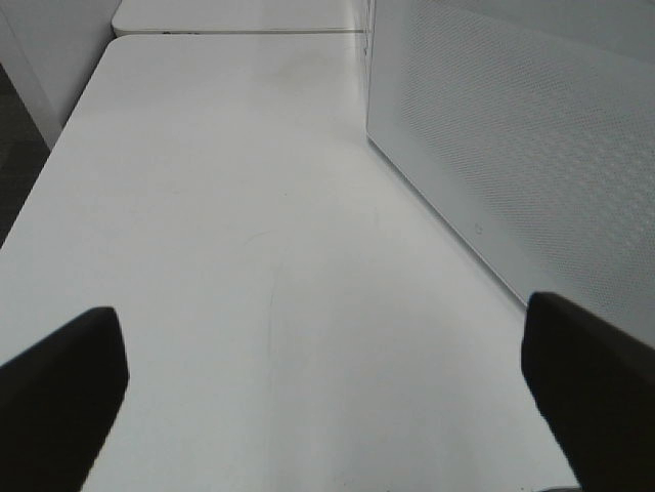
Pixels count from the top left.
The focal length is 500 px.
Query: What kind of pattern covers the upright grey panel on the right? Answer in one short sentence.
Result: It is covered in a fine, regular pattern of tiny dots or holes.
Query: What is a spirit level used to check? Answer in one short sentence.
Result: It checks whether a surface is perfectly horizontal or vertical.
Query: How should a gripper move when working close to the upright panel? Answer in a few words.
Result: Slowly, without bumping it.
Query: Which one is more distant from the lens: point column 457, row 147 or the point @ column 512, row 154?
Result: point column 457, row 147
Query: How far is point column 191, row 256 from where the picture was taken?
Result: 44.1 cm
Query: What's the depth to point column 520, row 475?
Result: 32.1 cm
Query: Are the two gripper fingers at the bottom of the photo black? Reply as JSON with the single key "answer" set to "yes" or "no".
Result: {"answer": "yes"}
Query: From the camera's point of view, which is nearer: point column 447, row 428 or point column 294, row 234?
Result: point column 447, row 428
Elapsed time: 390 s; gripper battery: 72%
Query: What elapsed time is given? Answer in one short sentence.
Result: The elapsed time is 390 s.
